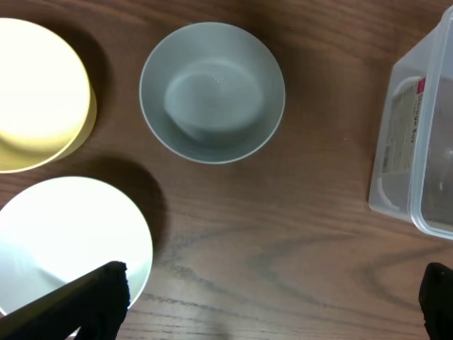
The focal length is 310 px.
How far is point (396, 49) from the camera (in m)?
0.334
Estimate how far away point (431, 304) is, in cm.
8.8
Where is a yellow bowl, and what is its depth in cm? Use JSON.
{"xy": [29, 93], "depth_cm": 27.4}
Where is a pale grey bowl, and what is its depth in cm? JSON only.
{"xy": [212, 83], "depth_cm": 29.9}
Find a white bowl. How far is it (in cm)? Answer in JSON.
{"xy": [70, 227], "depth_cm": 27.2}
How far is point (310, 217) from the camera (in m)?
0.308
